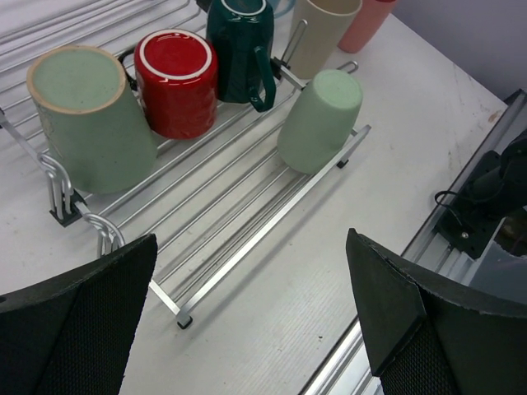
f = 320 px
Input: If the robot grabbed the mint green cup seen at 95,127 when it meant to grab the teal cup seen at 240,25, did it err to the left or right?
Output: left
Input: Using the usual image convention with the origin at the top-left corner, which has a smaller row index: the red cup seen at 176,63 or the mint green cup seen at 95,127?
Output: the red cup
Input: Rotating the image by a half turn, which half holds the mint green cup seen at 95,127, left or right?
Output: right
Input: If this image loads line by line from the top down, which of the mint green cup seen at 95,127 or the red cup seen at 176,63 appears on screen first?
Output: the red cup
